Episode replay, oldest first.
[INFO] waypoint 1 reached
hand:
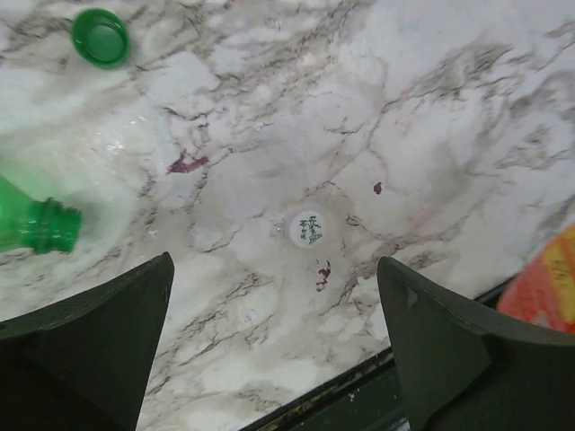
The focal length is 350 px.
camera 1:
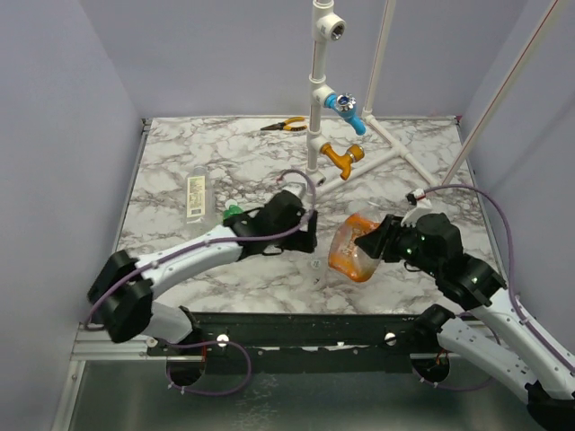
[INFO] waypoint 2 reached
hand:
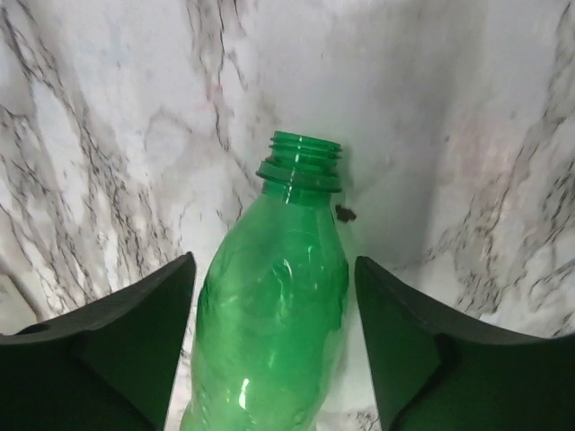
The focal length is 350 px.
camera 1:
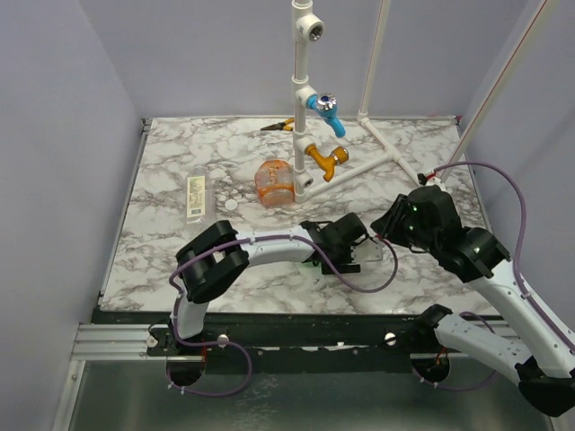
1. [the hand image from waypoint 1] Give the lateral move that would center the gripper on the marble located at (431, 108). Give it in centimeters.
12 cm to the right
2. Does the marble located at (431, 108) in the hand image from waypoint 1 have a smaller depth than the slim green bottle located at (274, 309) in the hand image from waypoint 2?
no
